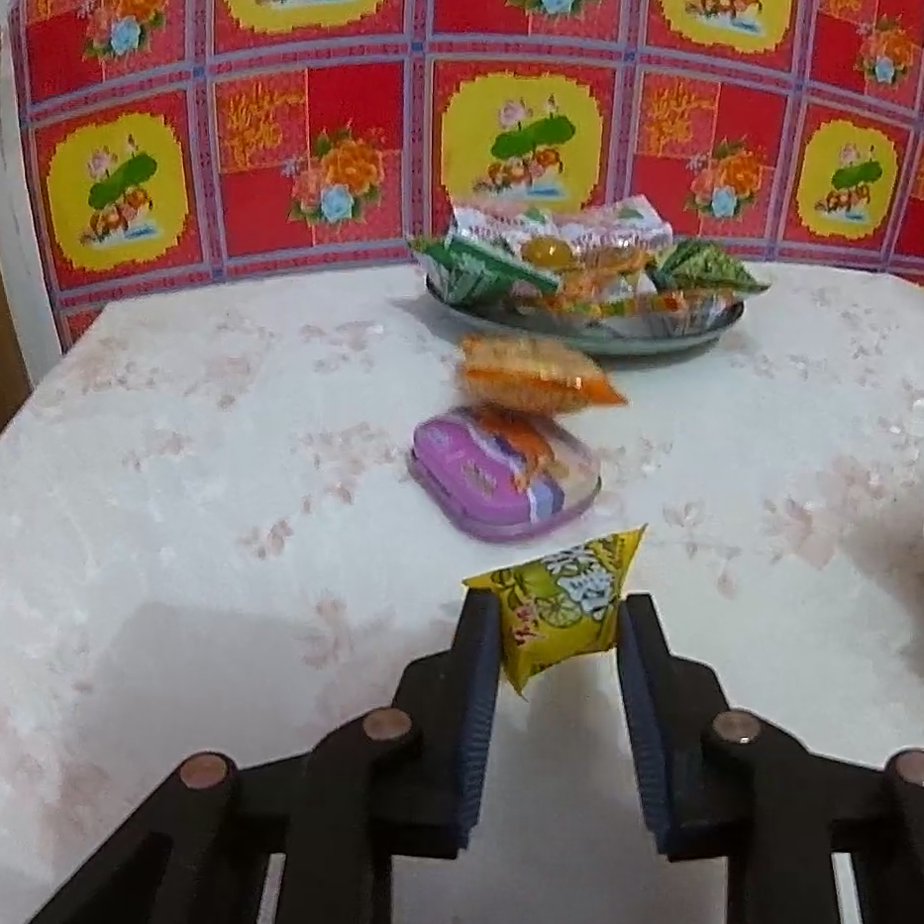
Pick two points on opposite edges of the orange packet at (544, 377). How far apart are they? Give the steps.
Real size ≈ 4.6 cm
Edges: (458, 369), (613, 384)
Apparent size = √((613 − 458)² + (384 − 369)²) = 156 px
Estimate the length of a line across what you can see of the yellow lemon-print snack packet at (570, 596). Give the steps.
Real size ≈ 2.3 cm
Edges: (552, 553), (595, 653)
Apparent size = √((595 − 552)² + (653 − 553)²) = 109 px
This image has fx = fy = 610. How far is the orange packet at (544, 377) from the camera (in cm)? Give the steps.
Distance from the camera = focal length × real size / apparent size = 610 × 4.6 / 156 = 18.0 cm
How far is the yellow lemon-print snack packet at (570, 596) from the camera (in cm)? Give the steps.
Distance from the camera = focal length × real size / apparent size = 610 × 2.3 / 109 = 12.9 cm
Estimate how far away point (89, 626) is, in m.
0.133
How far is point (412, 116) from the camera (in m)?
0.350
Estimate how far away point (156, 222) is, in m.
0.334
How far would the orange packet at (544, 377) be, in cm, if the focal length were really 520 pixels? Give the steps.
Distance from the camera = focal length × real size / apparent size = 520 × 4.6 / 156 = 15.3 cm
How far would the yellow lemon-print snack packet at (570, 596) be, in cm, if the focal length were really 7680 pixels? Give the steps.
Distance from the camera = focal length × real size / apparent size = 7680 × 2.3 / 109 = 162.1 cm
